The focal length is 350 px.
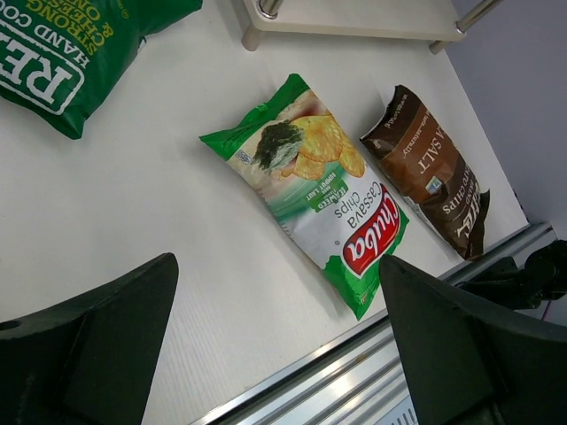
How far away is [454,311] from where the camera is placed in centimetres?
8.5

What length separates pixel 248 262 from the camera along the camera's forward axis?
0.399m

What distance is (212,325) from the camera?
0.360 metres

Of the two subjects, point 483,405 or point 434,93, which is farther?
point 434,93

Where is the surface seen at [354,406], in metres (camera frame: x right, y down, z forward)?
(0.083, 0.228, 0.409)

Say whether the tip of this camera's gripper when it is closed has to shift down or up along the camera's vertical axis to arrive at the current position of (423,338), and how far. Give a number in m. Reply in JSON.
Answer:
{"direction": "down", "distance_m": 0.018}

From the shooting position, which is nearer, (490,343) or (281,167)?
(490,343)

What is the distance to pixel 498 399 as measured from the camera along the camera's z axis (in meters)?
0.069

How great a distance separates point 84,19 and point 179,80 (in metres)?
0.125

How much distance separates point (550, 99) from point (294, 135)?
630 mm

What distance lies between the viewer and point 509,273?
21.33 inches

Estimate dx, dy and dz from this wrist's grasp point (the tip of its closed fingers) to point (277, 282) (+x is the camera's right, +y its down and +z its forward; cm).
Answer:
(-0.7, 6.0, 26.0)

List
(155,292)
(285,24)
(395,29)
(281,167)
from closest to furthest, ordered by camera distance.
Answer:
(155,292)
(281,167)
(285,24)
(395,29)

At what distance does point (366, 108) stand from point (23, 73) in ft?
1.513

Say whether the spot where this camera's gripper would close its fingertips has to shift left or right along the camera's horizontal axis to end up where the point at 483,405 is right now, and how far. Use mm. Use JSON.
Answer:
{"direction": "right", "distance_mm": 45}

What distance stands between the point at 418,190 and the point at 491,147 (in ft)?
1.110

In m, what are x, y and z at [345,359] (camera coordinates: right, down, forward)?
(0.074, 0.176, 0.421)

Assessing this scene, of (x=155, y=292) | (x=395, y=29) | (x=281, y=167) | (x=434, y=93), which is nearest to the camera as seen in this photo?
(x=155, y=292)

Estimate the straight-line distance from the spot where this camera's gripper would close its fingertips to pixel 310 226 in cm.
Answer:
24.5

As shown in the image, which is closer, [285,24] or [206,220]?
[206,220]

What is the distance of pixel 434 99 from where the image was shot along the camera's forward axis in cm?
67.9

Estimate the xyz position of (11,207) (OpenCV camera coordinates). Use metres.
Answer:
(-0.247, -0.007, 0.308)

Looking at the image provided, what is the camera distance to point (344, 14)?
51.4 centimetres

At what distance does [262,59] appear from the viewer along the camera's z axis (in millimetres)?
501

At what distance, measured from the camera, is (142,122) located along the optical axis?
389 millimetres

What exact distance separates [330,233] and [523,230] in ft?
1.819

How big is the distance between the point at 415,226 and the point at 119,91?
455 millimetres
